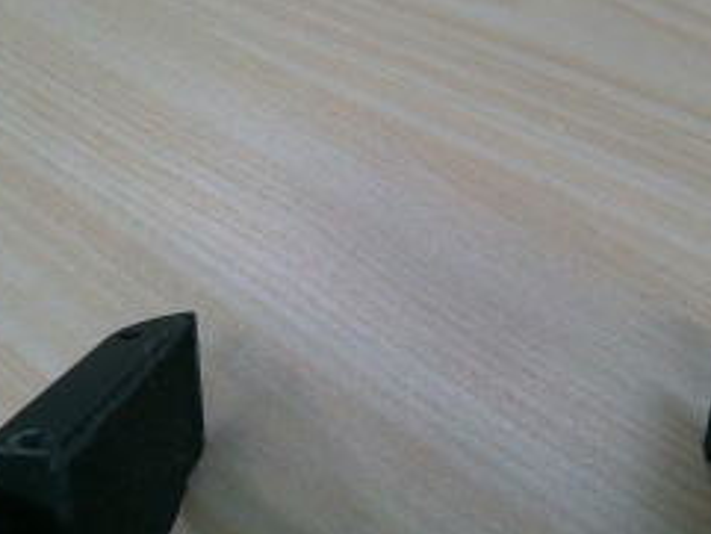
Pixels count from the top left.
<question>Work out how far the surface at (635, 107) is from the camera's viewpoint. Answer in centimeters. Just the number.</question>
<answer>13.9</answer>
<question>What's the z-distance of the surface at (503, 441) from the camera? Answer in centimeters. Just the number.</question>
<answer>10.3</answer>
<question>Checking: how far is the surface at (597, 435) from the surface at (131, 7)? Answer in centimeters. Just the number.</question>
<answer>14.7</answer>
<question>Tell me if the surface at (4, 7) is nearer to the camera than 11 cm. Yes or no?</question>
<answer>No.</answer>
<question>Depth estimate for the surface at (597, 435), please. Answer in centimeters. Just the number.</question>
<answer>10.3</answer>
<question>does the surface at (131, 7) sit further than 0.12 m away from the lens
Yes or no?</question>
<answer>Yes.</answer>
